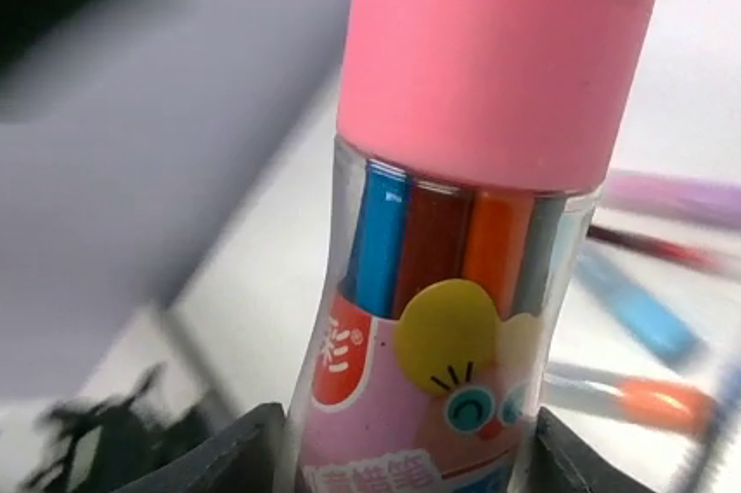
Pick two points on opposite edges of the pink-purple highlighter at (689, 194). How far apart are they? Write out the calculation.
Real span ≈ 2.8 cm
Endpoints: (685, 222), (693, 178)
Apparent span = sqrt((693 - 685)^2 + (222 - 178)^2) = 45 px
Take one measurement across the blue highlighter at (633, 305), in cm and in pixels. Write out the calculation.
Real span ≈ 2.4 cm
Endpoints: (619, 322), (646, 291)
Apparent span = sqrt((646 - 619)^2 + (322 - 291)^2) = 41 px
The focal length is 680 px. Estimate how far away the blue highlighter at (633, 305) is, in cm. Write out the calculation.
Depth = focal length * real span / apparent span = 680 * 2.4 / 41 = 39.8 cm
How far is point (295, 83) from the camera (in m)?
0.75
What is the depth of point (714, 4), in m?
0.46
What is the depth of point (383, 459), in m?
0.12
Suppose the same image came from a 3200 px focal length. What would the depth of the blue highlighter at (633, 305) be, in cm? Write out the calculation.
Depth = focal length * real span / apparent span = 3200 * 2.4 / 41 = 187.3 cm
